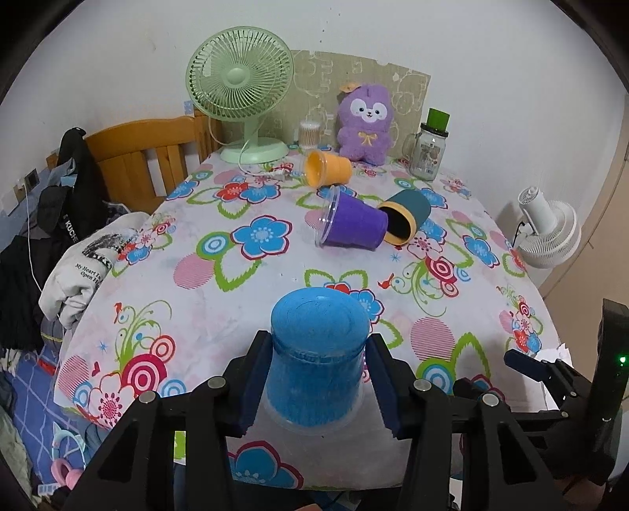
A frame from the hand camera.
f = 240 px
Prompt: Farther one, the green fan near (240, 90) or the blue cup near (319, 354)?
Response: the green fan

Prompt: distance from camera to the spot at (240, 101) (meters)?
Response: About 0.366 m from the camera.

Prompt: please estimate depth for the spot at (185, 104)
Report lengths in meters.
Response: Somewhere near 0.505 m.

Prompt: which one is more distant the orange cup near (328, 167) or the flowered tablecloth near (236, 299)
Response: The orange cup is the farther one.

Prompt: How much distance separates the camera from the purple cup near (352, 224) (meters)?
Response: About 0.282 m from the camera.

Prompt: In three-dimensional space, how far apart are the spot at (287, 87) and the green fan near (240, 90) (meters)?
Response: 0.095 m

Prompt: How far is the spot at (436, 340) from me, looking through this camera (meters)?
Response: I'd say 0.235 m.

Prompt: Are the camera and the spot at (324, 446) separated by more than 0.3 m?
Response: no

